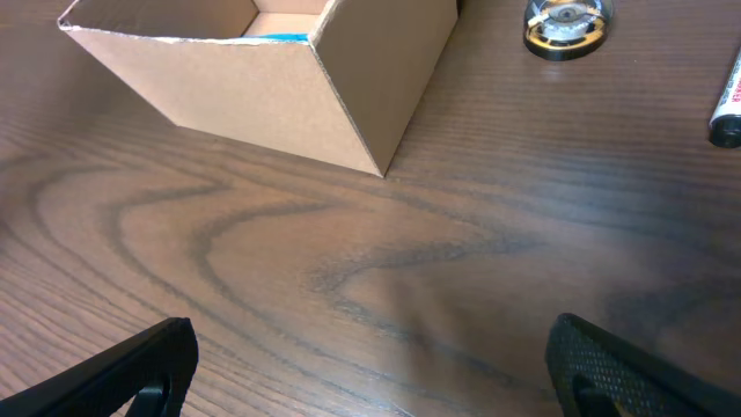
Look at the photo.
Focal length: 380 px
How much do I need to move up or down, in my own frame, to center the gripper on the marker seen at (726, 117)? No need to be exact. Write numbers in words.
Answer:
Four centimetres up
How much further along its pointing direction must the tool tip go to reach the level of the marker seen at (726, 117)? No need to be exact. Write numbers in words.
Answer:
Ten centimetres
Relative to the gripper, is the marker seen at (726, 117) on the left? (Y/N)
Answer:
N
